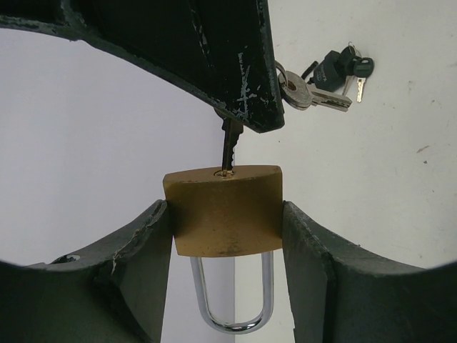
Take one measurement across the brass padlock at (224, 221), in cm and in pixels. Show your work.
Real size ≈ 3.7 cm
Edges: (222, 176), (226, 256)
Apparent size = √((226 - 222)² + (256 - 176)²) = 80 px
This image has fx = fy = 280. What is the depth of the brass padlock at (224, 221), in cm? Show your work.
Depth = focal length × real size / apparent size = 280 × 3.7 / 80 = 12.9 cm
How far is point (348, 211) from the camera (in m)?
0.42
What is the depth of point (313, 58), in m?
0.53
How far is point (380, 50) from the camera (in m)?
0.40
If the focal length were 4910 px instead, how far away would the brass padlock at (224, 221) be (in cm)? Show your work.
Depth = focal length × real size / apparent size = 4910 × 3.7 / 80 = 227.1 cm
